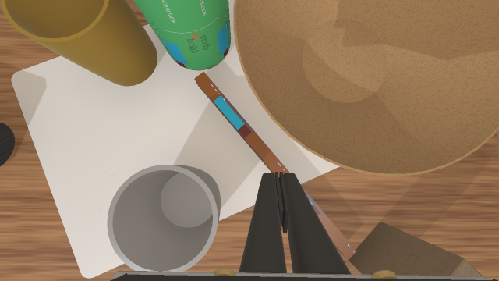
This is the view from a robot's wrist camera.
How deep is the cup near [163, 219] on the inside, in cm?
7
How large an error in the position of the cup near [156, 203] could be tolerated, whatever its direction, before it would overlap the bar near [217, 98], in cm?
5
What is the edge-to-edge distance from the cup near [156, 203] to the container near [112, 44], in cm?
9
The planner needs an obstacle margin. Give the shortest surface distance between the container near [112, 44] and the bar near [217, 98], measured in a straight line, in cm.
5
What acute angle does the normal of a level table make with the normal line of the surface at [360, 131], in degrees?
41
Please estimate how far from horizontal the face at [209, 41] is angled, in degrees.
90
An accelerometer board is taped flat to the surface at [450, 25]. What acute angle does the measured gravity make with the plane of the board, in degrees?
48
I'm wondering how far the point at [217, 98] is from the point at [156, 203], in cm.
11
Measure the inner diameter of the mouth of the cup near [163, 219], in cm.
6
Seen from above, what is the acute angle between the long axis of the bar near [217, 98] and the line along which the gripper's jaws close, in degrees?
50
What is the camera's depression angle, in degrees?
84
